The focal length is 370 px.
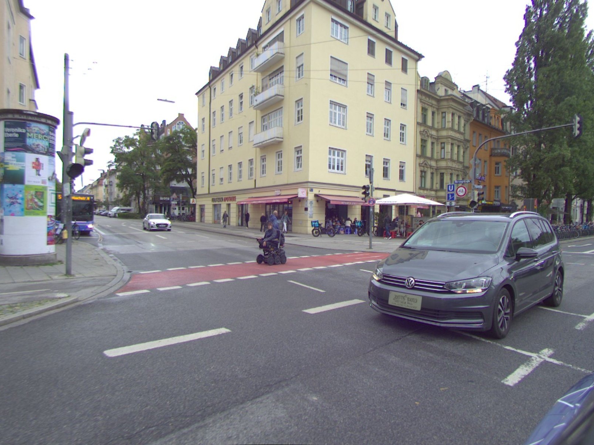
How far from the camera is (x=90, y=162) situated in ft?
29.0

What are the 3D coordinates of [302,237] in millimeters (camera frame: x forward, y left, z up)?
(23299, -333, -934)

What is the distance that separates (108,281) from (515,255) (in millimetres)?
7763

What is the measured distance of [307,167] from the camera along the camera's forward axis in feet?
93.7

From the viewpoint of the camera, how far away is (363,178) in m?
33.0

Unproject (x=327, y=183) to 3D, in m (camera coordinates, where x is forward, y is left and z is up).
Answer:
(29.26, -2.37, 3.02)

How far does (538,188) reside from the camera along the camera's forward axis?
42.1 m

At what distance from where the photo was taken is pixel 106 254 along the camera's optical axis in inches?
505

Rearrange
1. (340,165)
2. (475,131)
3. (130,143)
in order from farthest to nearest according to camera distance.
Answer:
(130,143)
(475,131)
(340,165)

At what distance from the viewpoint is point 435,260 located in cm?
513

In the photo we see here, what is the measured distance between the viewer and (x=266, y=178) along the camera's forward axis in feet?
112

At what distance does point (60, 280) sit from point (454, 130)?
1689 inches

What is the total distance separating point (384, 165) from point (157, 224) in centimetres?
2107

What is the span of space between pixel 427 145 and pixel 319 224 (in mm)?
21713

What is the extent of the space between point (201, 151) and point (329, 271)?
141ft

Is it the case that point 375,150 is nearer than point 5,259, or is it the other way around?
point 5,259

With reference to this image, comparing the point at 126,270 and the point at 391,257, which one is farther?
the point at 126,270

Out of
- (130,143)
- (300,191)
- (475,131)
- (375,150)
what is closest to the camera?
(300,191)

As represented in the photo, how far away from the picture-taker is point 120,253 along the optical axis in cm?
1352

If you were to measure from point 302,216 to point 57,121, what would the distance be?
20034 millimetres

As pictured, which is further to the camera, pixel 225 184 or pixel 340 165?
pixel 225 184

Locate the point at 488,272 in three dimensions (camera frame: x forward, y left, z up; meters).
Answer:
(4.77, -2.37, -0.60)

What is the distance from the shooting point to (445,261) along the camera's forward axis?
17.1ft
